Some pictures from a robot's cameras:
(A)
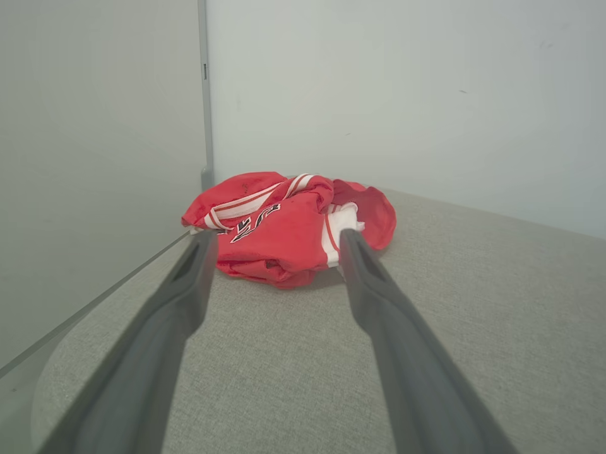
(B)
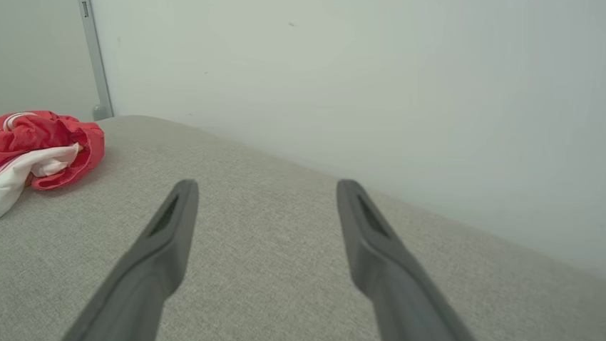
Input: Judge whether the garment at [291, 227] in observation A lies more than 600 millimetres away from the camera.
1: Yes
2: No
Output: 2
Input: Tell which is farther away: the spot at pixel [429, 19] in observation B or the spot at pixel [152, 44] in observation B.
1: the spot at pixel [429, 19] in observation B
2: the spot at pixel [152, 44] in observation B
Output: 2
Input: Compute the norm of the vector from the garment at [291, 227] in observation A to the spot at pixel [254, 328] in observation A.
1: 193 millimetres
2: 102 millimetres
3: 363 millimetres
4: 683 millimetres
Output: 2
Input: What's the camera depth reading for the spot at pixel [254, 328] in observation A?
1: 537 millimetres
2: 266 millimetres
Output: 2
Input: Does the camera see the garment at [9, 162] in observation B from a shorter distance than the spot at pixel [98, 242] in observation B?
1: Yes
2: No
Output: 2
